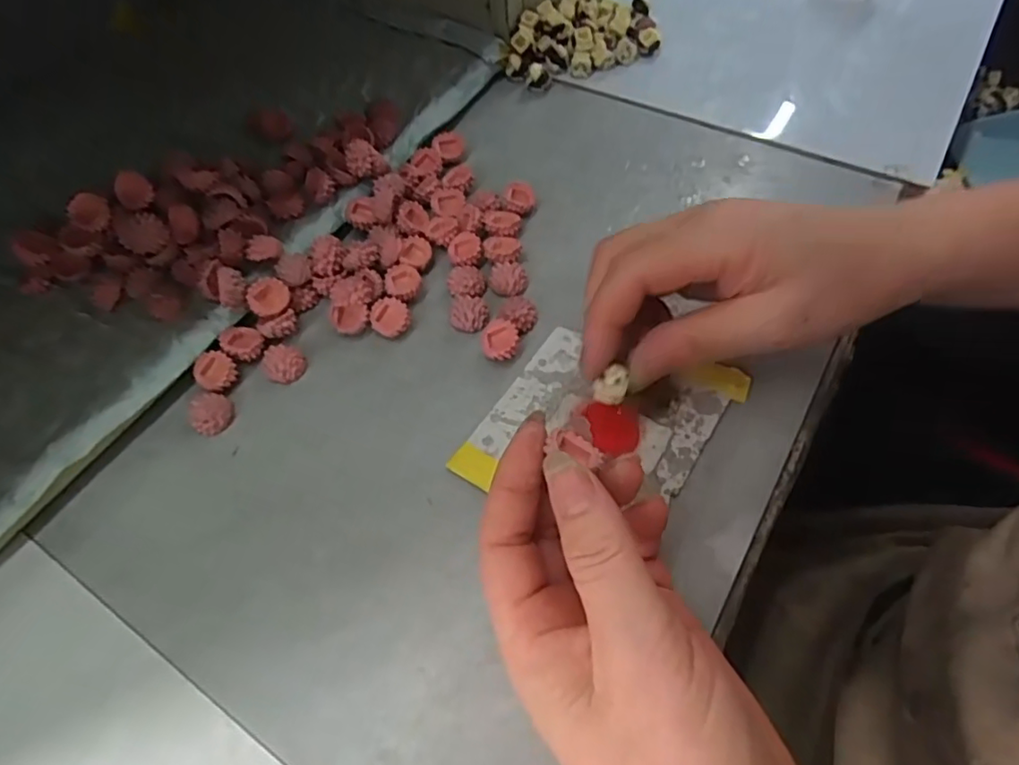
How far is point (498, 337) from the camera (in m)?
0.288
